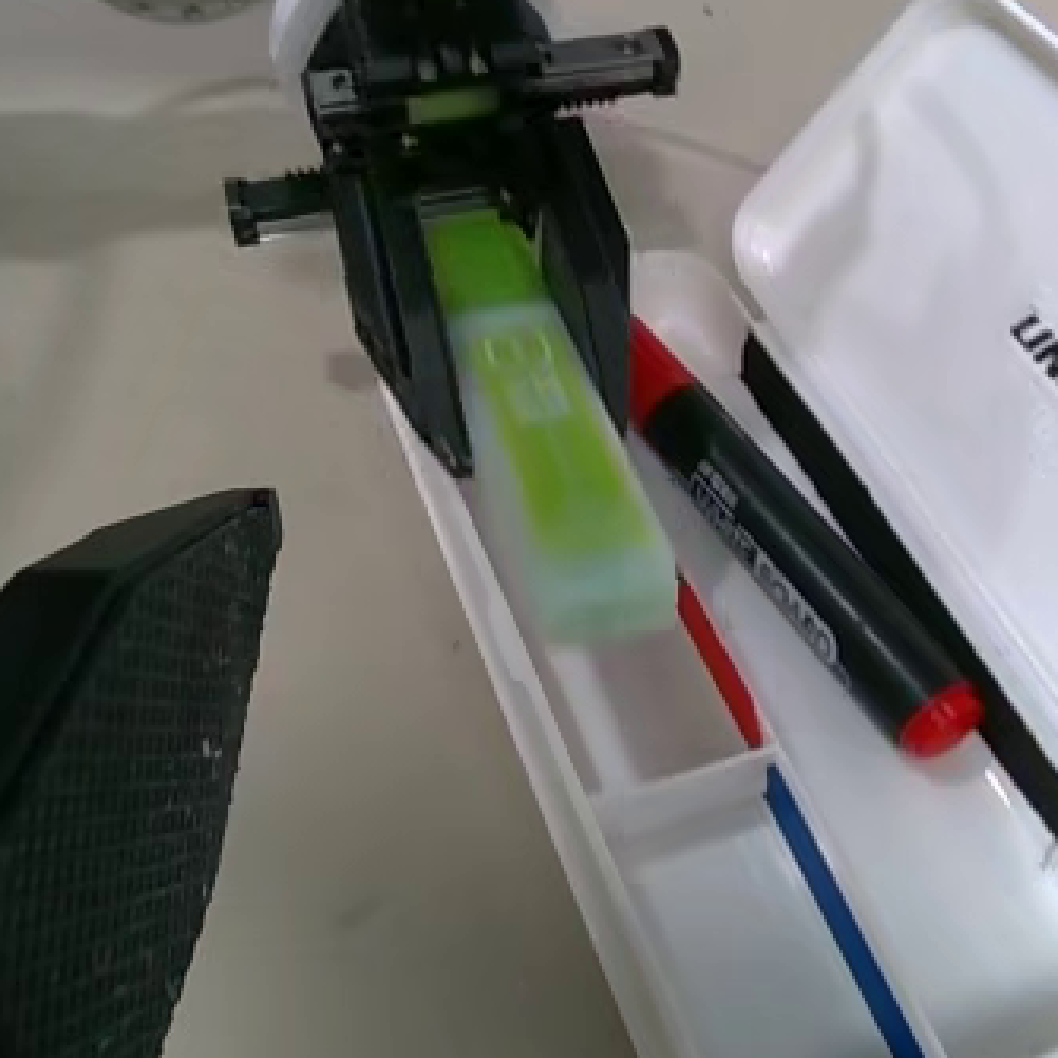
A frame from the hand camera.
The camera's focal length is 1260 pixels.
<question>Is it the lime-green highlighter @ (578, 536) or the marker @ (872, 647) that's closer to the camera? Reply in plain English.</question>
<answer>Between the lime-green highlighter @ (578, 536) and the marker @ (872, 647), the one more in the foreground is the lime-green highlighter.</answer>
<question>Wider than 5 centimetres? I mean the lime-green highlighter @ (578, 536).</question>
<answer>no</answer>
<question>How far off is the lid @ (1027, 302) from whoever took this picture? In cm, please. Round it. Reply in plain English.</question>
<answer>The distance between the lens and the lid @ (1027, 302) is 26 centimetres.</answer>
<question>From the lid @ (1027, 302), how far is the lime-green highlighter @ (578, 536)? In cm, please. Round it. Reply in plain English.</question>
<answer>A straight line from the lid @ (1027, 302) to the lime-green highlighter @ (578, 536) would be 12 centimetres long.</answer>
